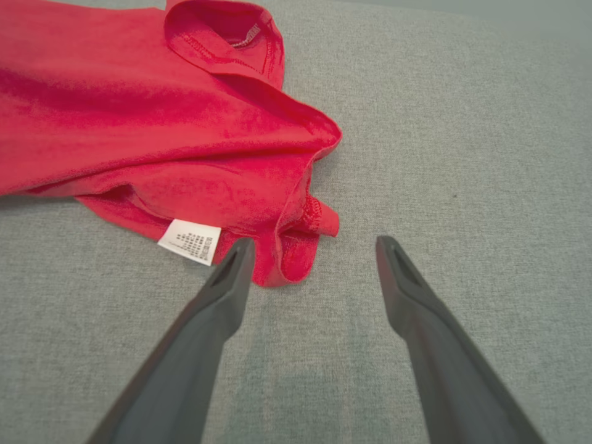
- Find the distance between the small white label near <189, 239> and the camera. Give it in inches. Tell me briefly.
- Around 6.4 inches.
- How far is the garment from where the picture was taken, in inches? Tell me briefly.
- It's roughly 7.3 inches from the lens.
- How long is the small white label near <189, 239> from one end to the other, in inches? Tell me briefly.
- It comes to about 1.1 inches.
